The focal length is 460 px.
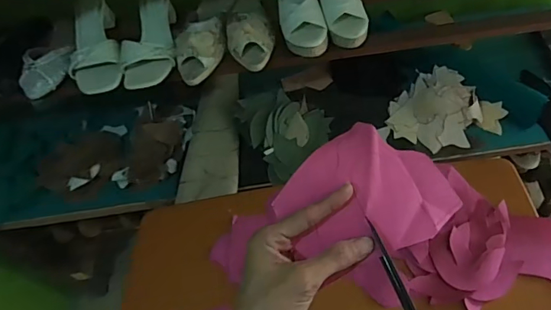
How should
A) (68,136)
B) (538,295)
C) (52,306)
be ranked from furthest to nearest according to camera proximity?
1. (52,306)
2. (68,136)
3. (538,295)

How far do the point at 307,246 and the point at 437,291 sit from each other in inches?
17.18

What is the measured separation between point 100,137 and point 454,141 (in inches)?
32.77

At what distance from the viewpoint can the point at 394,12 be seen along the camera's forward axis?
1.203 metres

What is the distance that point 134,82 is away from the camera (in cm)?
90.7

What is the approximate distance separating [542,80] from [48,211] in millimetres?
1165

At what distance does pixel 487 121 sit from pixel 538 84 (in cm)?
20.0

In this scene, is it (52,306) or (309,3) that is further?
(52,306)

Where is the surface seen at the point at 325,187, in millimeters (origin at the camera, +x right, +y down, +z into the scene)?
(46, 28, 405)

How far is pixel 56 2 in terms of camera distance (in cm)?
107.6

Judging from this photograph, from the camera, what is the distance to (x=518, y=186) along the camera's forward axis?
823 millimetres

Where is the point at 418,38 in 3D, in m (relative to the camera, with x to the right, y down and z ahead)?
(0.320, -0.261, 0.977)

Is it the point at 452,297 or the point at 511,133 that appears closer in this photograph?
the point at 452,297

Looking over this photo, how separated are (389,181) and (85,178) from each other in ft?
2.698

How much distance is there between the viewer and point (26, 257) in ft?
4.225

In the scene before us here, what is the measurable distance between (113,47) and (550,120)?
1110 millimetres

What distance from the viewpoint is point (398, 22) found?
3.984 feet

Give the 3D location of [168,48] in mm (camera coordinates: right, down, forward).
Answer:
(-192, -201, 913)

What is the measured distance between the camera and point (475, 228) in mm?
764

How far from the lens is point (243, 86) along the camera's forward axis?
1.180 meters

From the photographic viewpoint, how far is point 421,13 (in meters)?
1.212

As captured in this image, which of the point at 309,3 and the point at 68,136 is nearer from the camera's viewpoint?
the point at 309,3

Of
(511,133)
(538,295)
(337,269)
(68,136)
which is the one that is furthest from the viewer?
(68,136)
